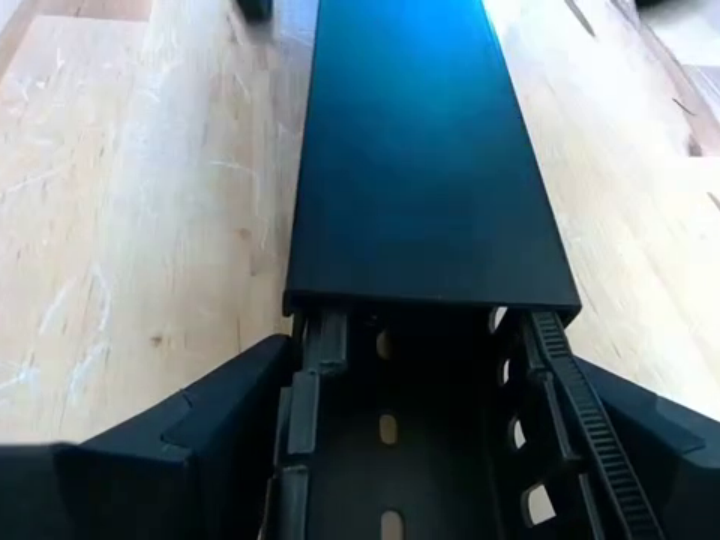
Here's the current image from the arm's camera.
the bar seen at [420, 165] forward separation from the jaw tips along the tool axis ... 1.2 centimeters.
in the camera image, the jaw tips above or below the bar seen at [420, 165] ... Below.
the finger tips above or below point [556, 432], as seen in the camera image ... Above.
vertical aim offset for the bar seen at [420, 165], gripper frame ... Up by 4.1 centimeters.
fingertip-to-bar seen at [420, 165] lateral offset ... Right by 0.4 centimeters.
